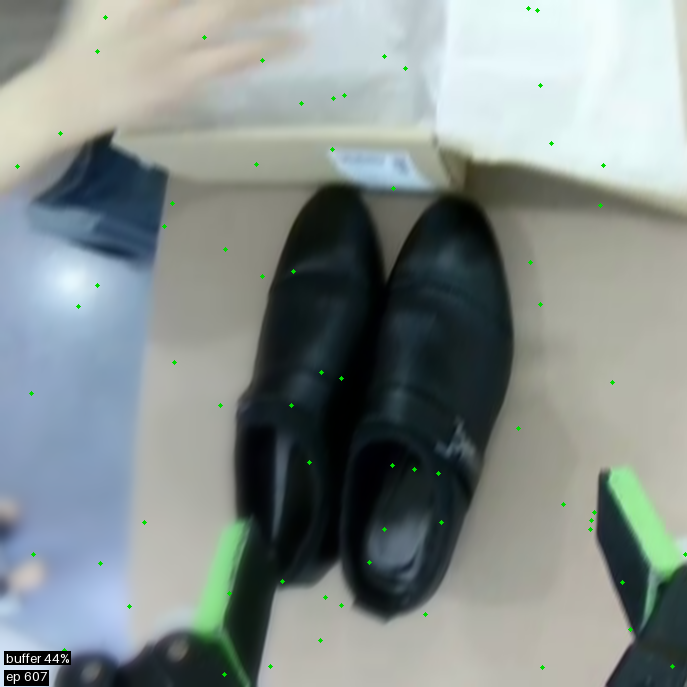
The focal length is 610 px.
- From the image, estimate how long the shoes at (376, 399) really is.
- About 27.0 cm
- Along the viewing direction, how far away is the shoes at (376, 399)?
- About 35.1 cm
